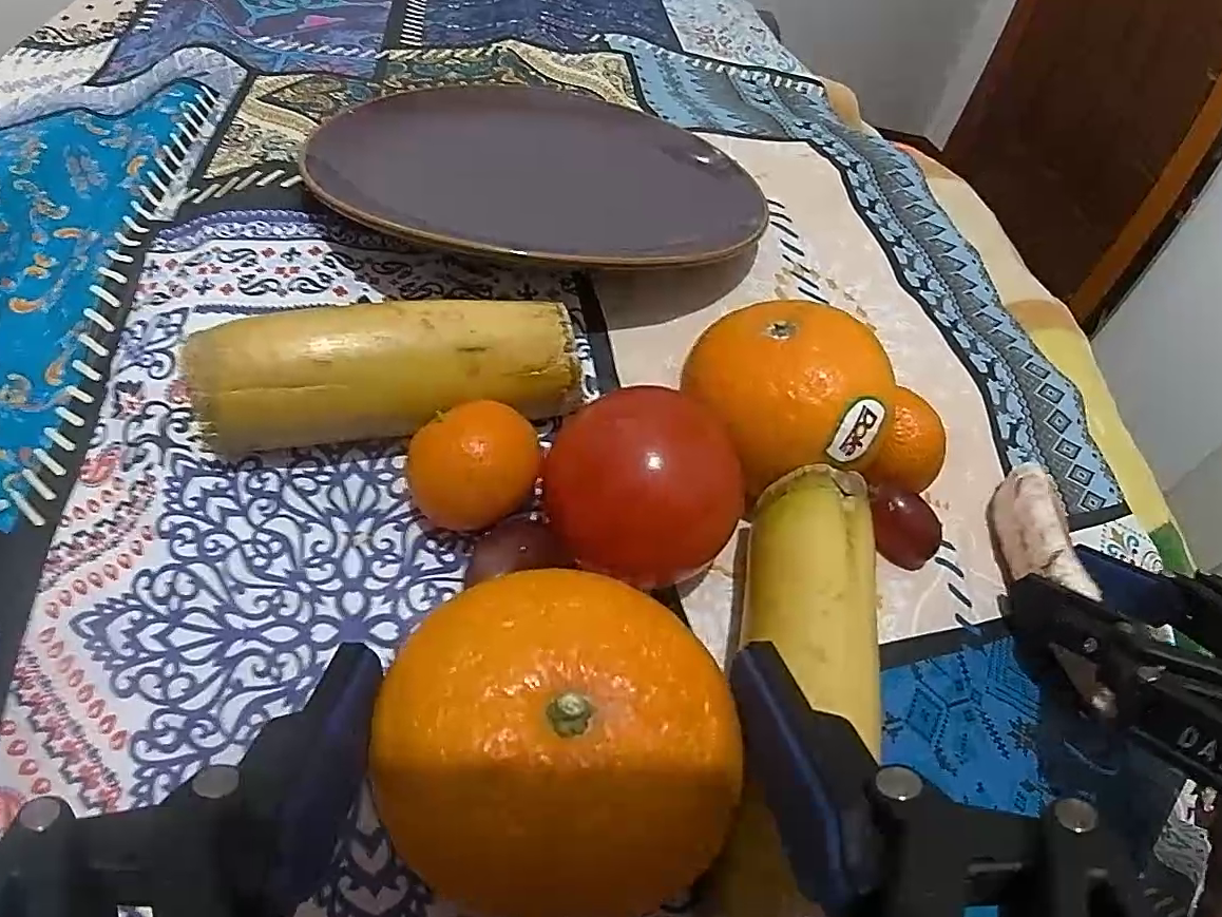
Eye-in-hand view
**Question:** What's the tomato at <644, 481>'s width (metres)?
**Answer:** ~0.048 metres.

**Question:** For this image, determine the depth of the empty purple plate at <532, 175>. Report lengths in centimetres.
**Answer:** ~26.6 centimetres.

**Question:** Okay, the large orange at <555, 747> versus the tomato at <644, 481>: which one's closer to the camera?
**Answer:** The large orange.

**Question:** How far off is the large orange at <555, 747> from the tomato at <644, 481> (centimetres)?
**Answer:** ~6.8 centimetres.

